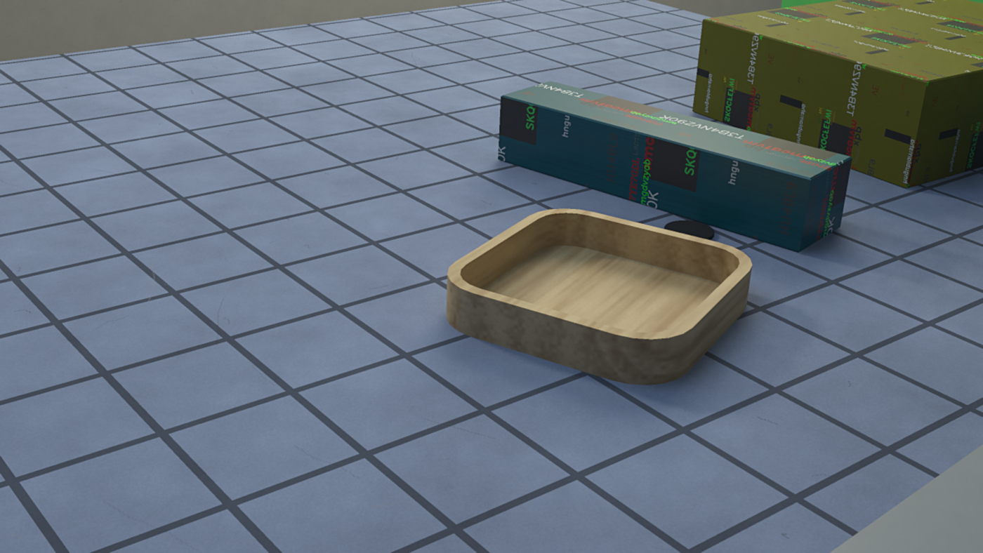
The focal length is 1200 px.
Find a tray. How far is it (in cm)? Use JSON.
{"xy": [602, 290], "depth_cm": 51.5}
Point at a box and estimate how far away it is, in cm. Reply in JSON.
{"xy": [677, 163], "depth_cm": 59.8}
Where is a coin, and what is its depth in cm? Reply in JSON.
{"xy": [691, 229], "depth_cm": 58.6}
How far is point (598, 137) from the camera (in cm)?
62.4
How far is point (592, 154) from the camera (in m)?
0.630
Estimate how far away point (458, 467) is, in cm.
39.3
